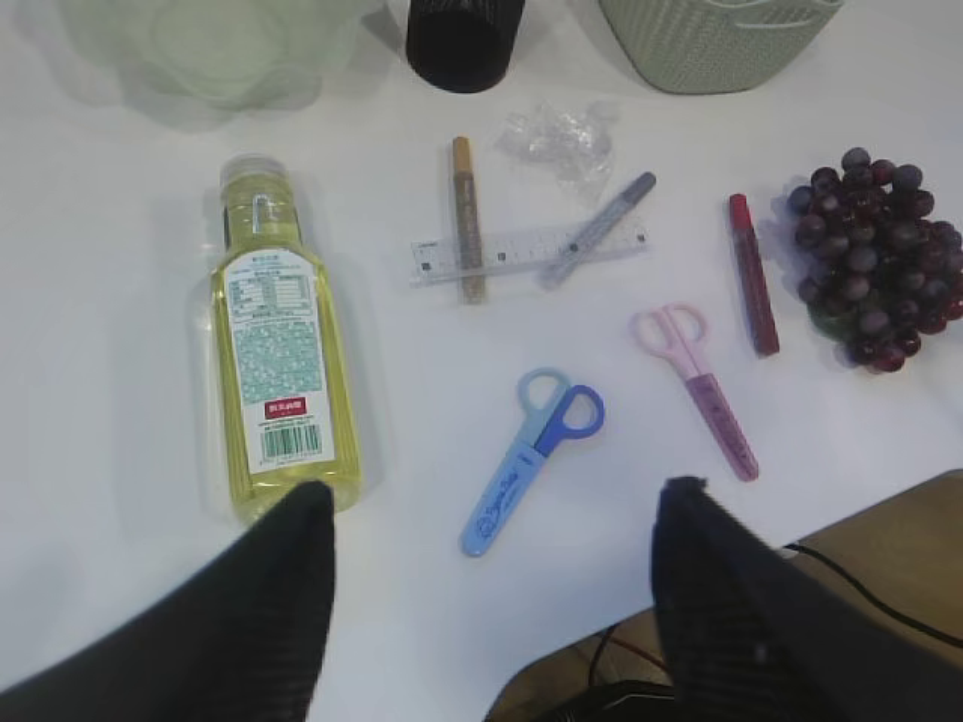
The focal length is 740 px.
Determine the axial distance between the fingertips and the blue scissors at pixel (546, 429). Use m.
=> 0.275 m.
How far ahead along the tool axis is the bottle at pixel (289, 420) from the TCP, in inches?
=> 7.9 in.
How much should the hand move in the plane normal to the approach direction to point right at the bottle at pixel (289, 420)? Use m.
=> Left: 0.092 m / down: 0.085 m.
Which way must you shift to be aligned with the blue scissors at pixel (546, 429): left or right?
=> Right.
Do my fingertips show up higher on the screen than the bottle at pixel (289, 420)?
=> No.
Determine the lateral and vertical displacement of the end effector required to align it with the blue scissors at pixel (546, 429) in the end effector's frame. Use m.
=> Right: 0.033 m / down: 0.129 m.
